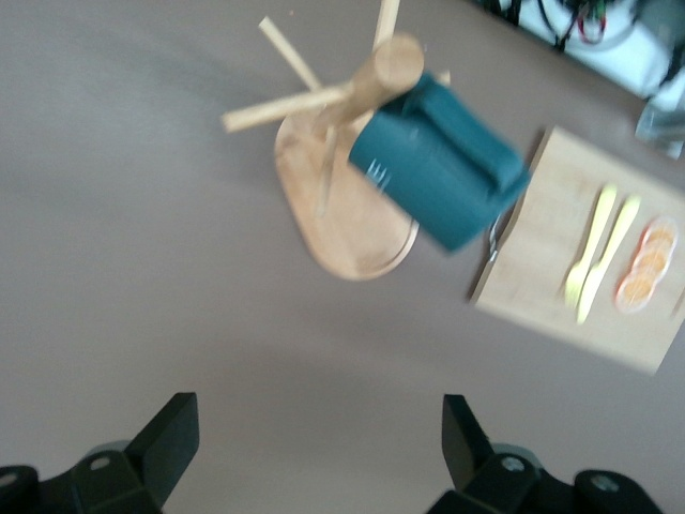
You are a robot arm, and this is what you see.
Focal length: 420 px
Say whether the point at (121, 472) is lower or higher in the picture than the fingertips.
Lower
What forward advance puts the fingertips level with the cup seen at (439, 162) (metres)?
About 0.083 m
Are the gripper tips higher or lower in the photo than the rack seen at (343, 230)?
Lower
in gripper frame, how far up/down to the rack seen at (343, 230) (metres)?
Up: 0.070 m
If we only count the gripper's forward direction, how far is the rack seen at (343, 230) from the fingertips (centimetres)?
About 33.3 cm
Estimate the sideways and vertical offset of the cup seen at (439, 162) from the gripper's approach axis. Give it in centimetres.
Right: 6.4 cm; up: 11.2 cm
